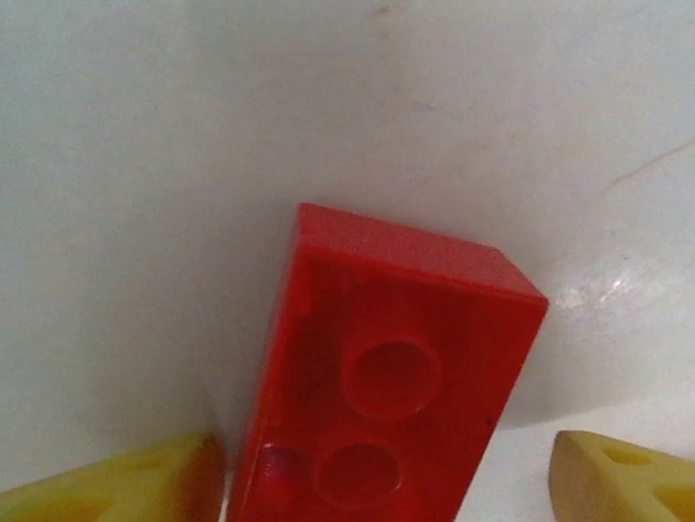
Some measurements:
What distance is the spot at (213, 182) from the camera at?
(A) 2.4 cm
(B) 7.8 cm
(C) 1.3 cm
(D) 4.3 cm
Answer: B
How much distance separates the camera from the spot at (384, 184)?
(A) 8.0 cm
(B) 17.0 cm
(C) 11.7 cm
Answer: A
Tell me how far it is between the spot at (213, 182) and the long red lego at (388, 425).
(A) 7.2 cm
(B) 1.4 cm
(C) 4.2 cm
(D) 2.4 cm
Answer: C
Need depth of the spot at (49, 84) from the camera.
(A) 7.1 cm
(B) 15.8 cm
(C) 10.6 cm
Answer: A
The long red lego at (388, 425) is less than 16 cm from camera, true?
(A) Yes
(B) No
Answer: A
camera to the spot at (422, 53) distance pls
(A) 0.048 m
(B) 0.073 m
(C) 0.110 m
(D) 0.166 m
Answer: B
